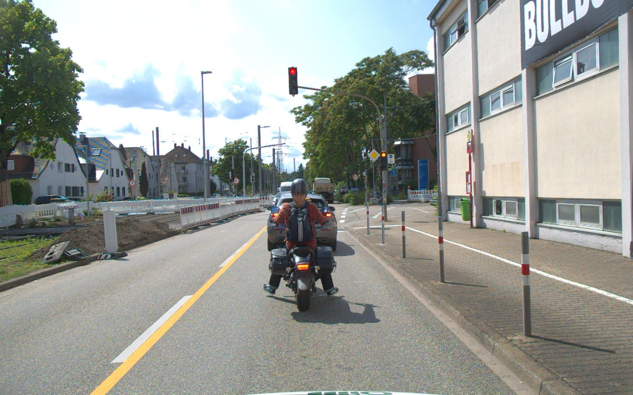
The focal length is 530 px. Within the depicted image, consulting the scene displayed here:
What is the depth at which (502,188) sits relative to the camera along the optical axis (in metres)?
16.2

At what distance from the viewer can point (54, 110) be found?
1101 inches

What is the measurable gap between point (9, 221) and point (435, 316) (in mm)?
25802

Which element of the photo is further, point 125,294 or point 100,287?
point 100,287

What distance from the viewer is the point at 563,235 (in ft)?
41.1

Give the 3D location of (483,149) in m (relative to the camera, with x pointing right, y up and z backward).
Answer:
(5.39, 1.42, -17.71)

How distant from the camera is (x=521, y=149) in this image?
48.4ft

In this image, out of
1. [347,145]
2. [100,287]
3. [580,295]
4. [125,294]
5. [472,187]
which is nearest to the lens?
[580,295]

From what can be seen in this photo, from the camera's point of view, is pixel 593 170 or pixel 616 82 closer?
pixel 616 82

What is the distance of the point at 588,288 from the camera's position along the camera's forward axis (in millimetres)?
7163

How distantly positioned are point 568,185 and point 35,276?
451 inches

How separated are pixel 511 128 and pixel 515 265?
682 centimetres

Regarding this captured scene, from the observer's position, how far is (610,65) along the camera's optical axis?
10447 millimetres

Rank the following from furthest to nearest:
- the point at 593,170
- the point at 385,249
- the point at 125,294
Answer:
the point at 385,249
the point at 593,170
the point at 125,294

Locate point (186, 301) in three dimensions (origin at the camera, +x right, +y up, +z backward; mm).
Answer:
(-1866, -1410, -7370)

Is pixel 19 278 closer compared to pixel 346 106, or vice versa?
pixel 19 278

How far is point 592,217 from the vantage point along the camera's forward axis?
11.4m

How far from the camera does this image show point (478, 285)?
7.68 metres

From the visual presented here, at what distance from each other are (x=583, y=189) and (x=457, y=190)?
9.37m

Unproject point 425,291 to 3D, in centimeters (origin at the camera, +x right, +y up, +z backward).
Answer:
(155, -139, -792)

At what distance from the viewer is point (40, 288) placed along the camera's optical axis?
9.20 metres

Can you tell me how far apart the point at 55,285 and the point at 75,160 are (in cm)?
6508

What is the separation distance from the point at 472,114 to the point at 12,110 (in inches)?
994
